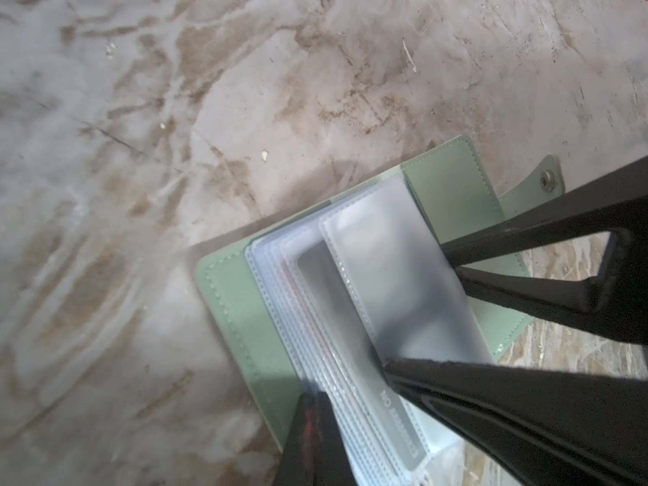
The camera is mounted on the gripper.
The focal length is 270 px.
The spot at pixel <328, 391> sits 0.091 metres from the camera.
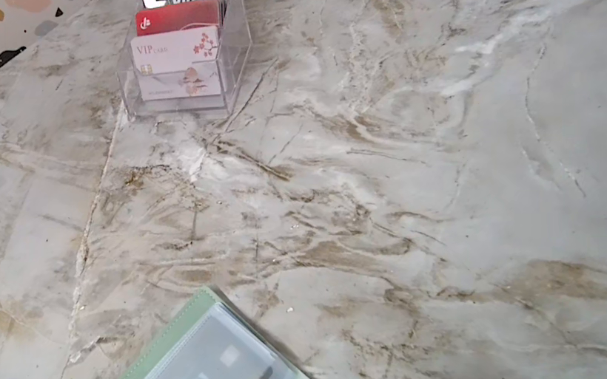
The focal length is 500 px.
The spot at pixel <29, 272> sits 0.366 metres from the camera.
